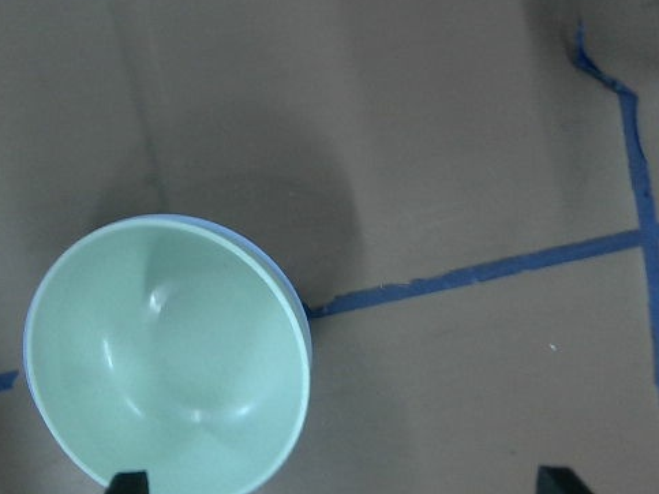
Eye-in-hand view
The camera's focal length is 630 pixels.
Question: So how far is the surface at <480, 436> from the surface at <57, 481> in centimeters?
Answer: 24.6

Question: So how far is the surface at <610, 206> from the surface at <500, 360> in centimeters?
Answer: 10.3

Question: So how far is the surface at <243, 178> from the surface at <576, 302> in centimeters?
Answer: 19.6

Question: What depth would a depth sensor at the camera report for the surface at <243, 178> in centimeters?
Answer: 33.7

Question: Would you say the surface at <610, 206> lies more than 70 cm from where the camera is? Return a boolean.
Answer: false

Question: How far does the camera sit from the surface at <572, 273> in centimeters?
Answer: 35.4

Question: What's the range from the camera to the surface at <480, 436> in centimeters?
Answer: 36.6

